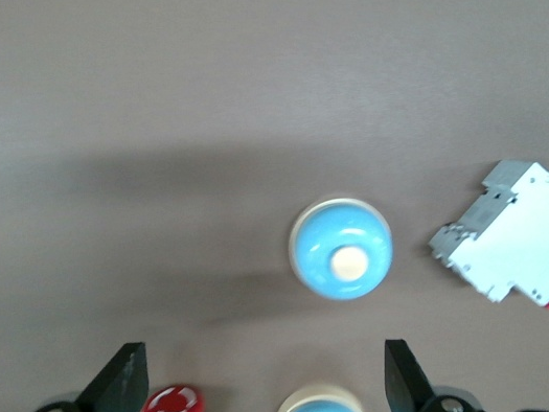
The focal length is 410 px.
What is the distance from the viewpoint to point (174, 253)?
0.27 meters

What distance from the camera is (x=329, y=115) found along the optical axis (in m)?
0.25

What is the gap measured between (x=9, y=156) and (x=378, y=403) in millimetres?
294

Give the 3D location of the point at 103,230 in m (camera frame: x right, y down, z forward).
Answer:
(-0.110, 0.016, 0.265)

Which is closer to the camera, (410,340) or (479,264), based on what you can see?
(479,264)

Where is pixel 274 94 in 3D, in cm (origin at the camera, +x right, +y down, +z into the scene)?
(0.0, -6.9, 24.8)

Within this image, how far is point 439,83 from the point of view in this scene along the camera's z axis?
0.24 m

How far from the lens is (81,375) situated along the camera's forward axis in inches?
11.11

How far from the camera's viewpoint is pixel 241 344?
0.28 meters

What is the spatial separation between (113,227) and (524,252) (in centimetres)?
25.1

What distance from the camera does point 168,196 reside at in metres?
0.26

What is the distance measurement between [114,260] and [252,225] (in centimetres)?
9.3

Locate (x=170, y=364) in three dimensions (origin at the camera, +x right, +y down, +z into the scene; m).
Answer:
(-0.070, 0.108, 0.280)

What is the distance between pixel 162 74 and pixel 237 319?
16.4 centimetres

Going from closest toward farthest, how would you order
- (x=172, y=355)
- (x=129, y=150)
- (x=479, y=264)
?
(x=479, y=264) → (x=129, y=150) → (x=172, y=355)

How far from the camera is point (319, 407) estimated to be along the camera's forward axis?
0.867 ft

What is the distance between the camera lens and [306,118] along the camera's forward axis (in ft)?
0.82

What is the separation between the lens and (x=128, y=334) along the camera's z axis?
0.908ft

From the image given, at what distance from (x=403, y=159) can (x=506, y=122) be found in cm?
6.9

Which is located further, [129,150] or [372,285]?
[129,150]

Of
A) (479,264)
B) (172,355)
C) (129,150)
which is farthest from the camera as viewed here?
(172,355)

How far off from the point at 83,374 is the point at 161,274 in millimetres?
92

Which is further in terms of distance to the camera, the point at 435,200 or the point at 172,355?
the point at 172,355
